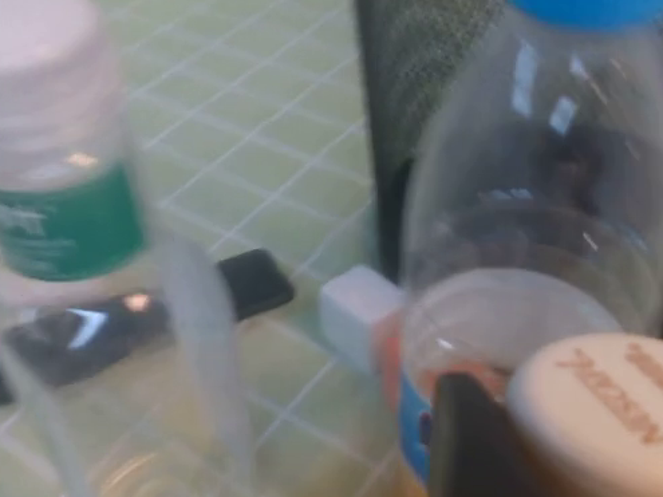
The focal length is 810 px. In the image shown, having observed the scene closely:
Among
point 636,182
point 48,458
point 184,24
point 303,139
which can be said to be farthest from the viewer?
point 184,24

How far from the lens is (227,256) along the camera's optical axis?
51.7 cm

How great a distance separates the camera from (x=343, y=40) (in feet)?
2.415

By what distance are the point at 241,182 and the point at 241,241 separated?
0.212 feet

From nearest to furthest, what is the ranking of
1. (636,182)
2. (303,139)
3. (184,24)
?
1. (636,182)
2. (303,139)
3. (184,24)

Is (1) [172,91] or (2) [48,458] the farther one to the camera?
(1) [172,91]

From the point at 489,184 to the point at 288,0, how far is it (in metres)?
0.641

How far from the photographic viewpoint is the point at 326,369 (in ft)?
1.467

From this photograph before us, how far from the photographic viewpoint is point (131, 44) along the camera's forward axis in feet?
2.376

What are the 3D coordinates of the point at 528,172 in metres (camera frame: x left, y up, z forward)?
(-0.046, 0.018, 0.194)

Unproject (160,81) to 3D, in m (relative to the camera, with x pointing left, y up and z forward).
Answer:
(0.142, 0.139, 0.679)

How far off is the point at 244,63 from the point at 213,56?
3.0cm

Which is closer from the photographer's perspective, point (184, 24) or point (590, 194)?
point (590, 194)

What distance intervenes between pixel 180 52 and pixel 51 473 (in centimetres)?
42.8

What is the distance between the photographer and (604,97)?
0.606ft

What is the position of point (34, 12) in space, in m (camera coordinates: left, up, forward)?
(0.066, 0.053, 0.183)

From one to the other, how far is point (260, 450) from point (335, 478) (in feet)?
0.135

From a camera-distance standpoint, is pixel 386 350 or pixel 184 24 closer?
pixel 386 350

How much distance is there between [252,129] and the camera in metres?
0.628

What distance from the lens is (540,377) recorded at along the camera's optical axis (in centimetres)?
9.9

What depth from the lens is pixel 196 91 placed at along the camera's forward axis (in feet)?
2.190

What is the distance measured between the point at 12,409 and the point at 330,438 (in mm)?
169

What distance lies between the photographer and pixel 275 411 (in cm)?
42.5
